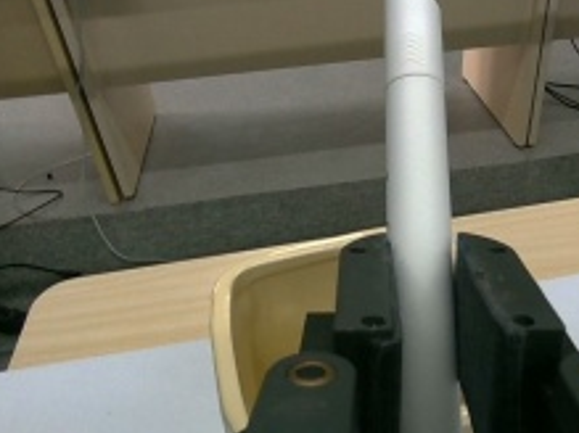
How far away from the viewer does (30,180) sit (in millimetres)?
1878

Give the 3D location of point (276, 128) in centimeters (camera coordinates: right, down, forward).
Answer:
(-3.7, -29.7, 198.0)

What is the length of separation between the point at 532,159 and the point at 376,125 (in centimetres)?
53.6

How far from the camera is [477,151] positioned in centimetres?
167.6

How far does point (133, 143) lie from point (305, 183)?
53.8cm

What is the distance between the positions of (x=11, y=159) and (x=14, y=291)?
0.69 m

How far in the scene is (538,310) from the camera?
0.07 meters

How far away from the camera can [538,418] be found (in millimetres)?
72

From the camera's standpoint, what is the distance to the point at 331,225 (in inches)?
59.29

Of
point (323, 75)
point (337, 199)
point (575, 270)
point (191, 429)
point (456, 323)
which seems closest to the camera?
point (456, 323)

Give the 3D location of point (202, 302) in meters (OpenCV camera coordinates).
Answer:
(-0.054, 0.055, 0.377)

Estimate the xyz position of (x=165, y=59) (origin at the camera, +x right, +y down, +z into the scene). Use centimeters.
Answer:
(-30.1, -39.0, 150.7)

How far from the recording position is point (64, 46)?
4.812 ft

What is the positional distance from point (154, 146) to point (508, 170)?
3.707 feet

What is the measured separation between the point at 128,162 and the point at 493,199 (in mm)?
1034

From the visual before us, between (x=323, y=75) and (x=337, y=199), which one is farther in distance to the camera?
(x=323, y=75)

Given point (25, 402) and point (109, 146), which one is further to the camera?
point (109, 146)

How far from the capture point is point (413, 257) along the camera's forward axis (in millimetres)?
98

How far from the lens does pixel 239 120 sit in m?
2.06

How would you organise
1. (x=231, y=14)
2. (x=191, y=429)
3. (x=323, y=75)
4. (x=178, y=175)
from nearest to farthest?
(x=191, y=429)
(x=231, y=14)
(x=178, y=175)
(x=323, y=75)

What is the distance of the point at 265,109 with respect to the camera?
2.10 meters

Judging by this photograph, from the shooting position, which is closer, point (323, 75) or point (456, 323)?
point (456, 323)

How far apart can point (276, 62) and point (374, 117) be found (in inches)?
21.75
